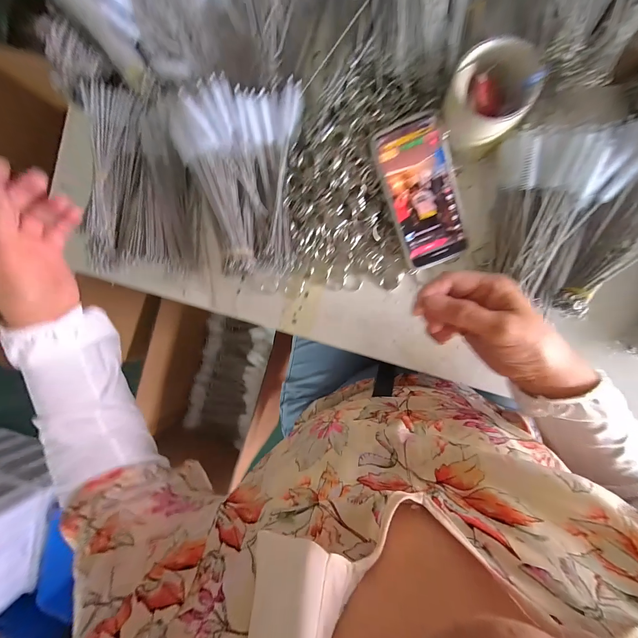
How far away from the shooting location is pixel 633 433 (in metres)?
0.231

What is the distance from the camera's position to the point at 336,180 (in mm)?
341

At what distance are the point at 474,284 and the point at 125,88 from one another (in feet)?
1.666

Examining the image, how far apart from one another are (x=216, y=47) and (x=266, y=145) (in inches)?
6.02

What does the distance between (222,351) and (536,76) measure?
921 millimetres

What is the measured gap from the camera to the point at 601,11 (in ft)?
0.878

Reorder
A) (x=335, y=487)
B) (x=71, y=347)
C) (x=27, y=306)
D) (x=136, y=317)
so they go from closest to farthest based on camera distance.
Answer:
(x=335, y=487)
(x=27, y=306)
(x=71, y=347)
(x=136, y=317)

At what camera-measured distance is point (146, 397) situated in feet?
2.496

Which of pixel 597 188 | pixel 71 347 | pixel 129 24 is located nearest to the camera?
pixel 71 347

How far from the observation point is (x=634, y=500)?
0.770 feet

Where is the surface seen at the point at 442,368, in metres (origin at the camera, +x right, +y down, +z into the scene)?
(0.167, 0.068, 0.378)

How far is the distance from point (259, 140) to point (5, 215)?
257mm

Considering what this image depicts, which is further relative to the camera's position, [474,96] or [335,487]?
[474,96]

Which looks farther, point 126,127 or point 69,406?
point 126,127

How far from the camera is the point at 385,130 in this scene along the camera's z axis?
0.318m

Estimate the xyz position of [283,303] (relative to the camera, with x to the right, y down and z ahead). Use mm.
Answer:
(-50, -22, 394)

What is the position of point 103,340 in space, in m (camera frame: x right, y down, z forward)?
(-0.235, 0.023, 0.303)

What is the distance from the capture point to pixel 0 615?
0.949 metres

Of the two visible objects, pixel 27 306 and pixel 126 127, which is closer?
pixel 27 306

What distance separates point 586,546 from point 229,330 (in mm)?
906

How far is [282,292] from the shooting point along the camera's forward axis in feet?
1.285

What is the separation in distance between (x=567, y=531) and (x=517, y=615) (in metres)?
0.063

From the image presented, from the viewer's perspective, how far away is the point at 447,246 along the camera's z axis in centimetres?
35.0
